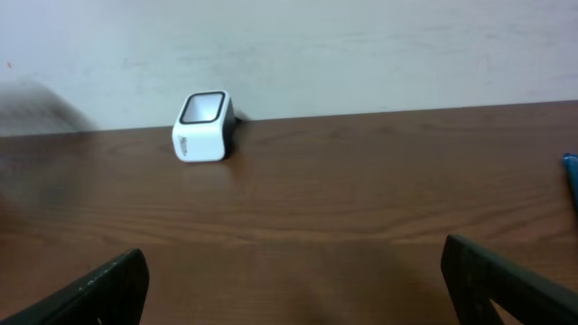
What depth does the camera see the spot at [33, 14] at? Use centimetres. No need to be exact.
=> 55 centimetres
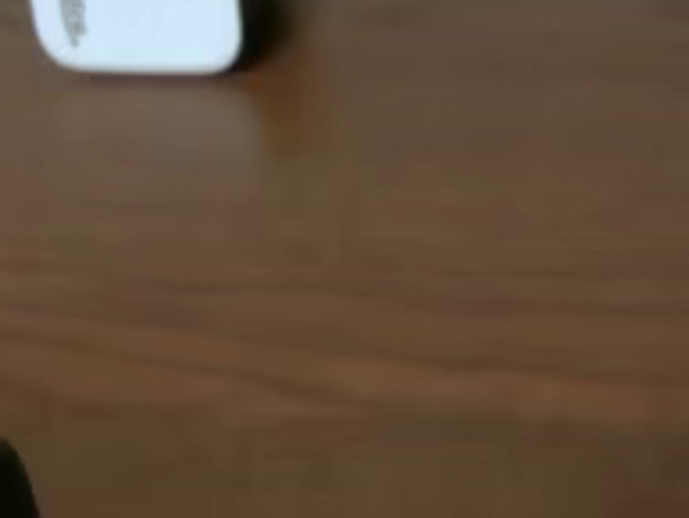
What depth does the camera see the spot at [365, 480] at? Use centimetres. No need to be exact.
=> 32 centimetres
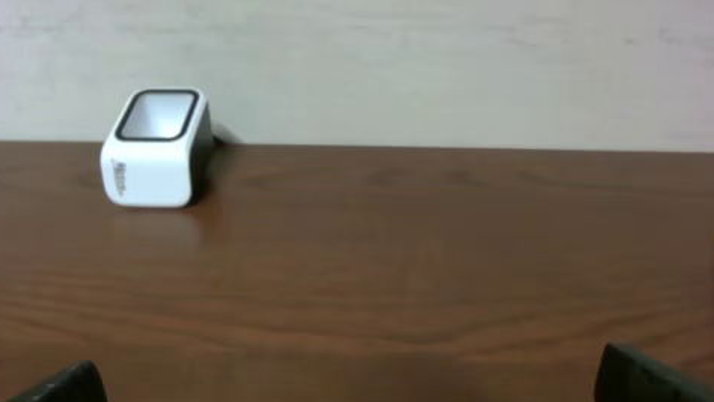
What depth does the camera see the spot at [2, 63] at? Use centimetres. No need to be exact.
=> 56 centimetres
